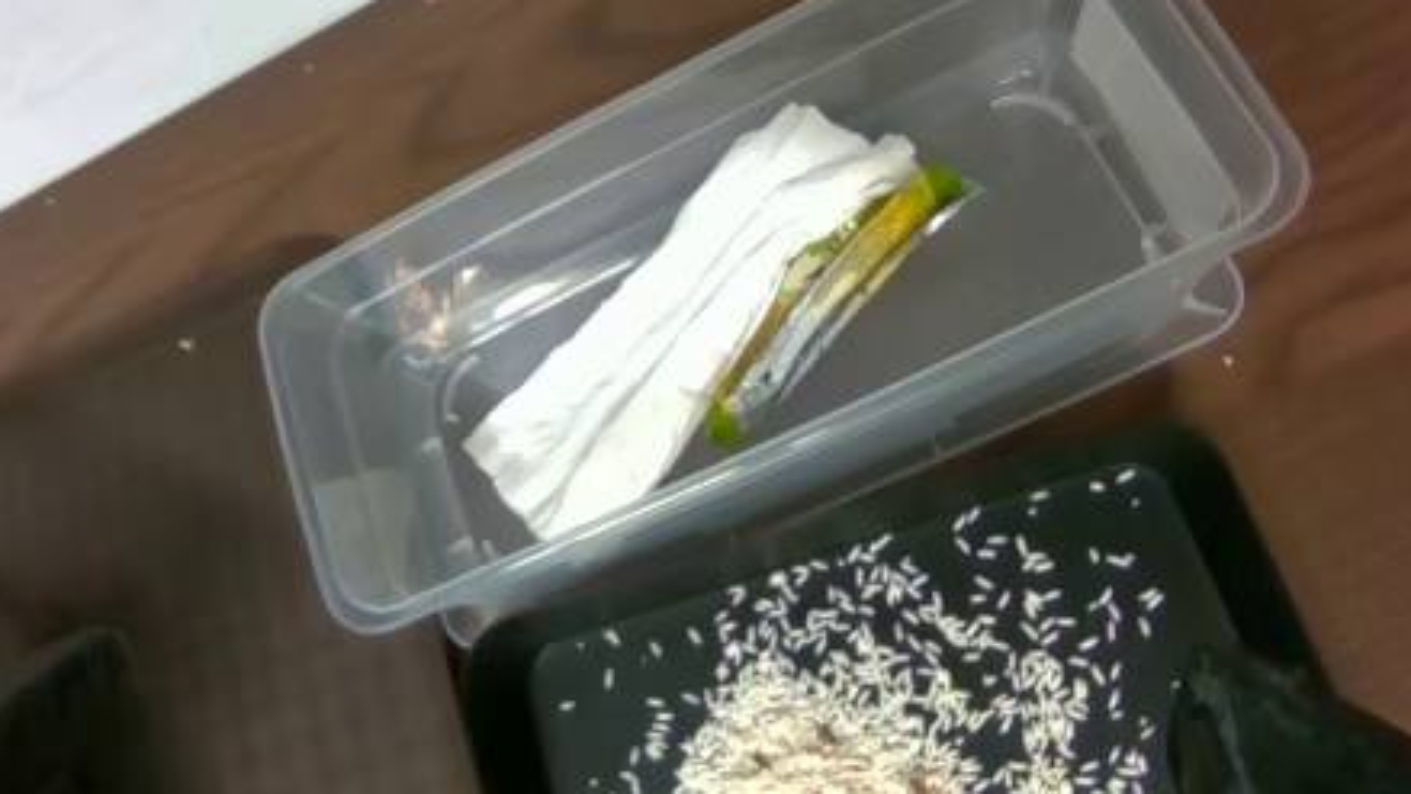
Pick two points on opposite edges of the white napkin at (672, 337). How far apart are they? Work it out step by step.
Physical size ≈ 19.6 cm
Endpoints: (518, 508), (857, 135)
Apparent size = √((857 - 518)² + (508 - 135)²) = 504 px
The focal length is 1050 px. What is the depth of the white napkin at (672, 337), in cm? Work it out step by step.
Distance = focal length · physical size / apparent size = 1050 · 19.6 / 504 = 40.8 cm
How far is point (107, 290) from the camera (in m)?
0.53
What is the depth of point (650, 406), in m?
0.40
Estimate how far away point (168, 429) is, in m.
0.49
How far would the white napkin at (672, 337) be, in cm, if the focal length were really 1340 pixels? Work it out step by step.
Distance = focal length · physical size / apparent size = 1340 · 19.6 / 504 = 52.1 cm
